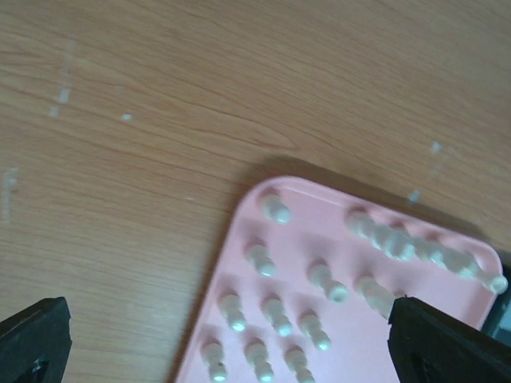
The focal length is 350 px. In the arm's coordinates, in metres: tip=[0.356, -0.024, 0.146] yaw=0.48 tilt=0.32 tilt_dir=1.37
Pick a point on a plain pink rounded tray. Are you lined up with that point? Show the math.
Plain pink rounded tray: pixel (353, 373)
Going straight down, the gripper lands at: (187, 209)
Offset right in the image ≈ 0.127 m
Offset up in the image ≈ -0.139 m
Image right, in the arm's axes = (cos(yaw), sin(yaw)) = (cos(0.48), sin(0.48)) = (0.887, 0.462)
Image up, in the arm's axes = (-sin(yaw), cos(yaw)) = (-0.462, 0.887)
Move = offset right × image right + offset up × image up = 0.127 × (0.887, 0.462) + (-0.139) × (-0.462, 0.887) = (0.177, -0.065) m
Goal = tip + move = (0.356, -0.024) + (0.177, -0.065) = (0.533, -0.089) m
Length of the move = √(0.177² + (-0.065)²) = 0.189 m
Lined up (within 0.02 m)? 0.189 ≥ 0.02, so no
